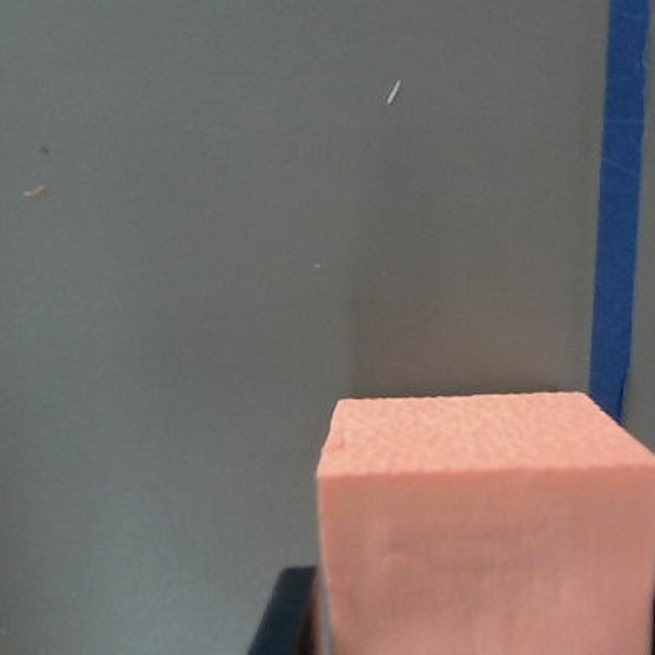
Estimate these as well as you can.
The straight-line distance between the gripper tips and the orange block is 34 mm.
